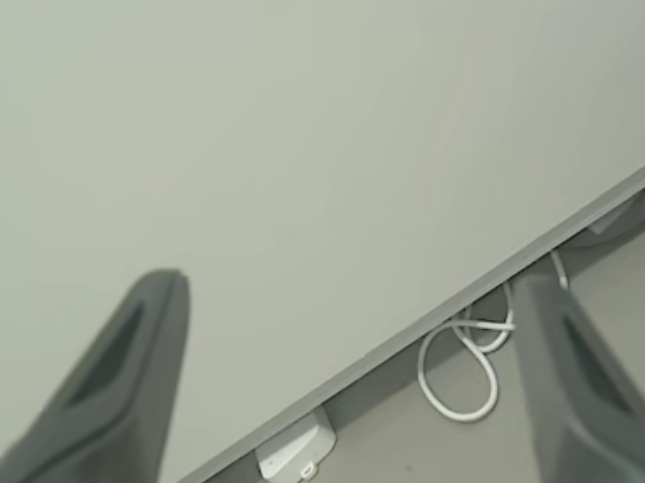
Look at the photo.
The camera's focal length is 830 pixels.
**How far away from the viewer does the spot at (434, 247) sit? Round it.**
0.80m

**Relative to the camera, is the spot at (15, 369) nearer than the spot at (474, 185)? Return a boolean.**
false

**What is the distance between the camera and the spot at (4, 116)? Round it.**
0.71m

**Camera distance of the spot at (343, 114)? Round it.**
0.72m

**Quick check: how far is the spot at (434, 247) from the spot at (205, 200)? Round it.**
0.22m

